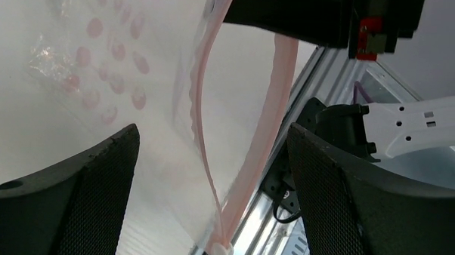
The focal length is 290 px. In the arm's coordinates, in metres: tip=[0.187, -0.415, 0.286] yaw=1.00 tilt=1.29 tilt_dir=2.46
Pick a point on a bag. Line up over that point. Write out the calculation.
Bag: pixel (121, 29)
Going straight down, the gripper lands at: (138, 177)
Offset right in the image: about -0.047 m
Offset up in the image: about 0.221 m
Image right, in the arm's axes = (cos(yaw), sin(yaw)) = (cos(1.00), sin(1.00)) = (0.540, 0.841)
Image up, in the arm's axes = (-sin(yaw), cos(yaw)) = (-0.841, 0.540)
Move = offset right * image right + offset up * image up = -0.047 * (0.540, 0.841) + 0.221 * (-0.841, 0.540) = (-0.211, 0.080) m
New position = tip + move = (0.187, -0.415) + (-0.211, 0.080) = (-0.024, -0.335) m
Length of the move = sqrt((-0.211)^2 + 0.080^2) = 0.226 m
Lined up before the move (within 0.02 m)? 0.226 >= 0.02, so no
